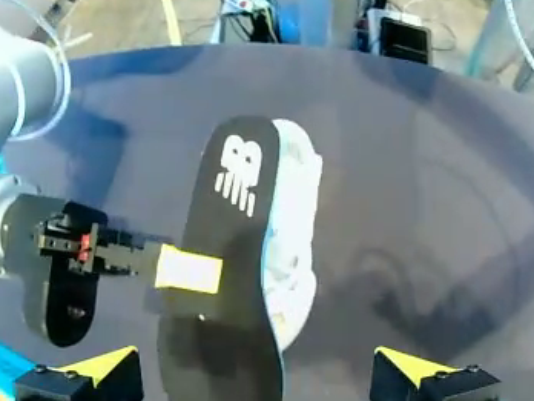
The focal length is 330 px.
To grasp the white logo seen at (241, 157), the gripper must open about 1.1 inches.
The white logo seen at (241, 157) lies at a distance from the black insole seen at (218, 360) of about 5.5 inches.
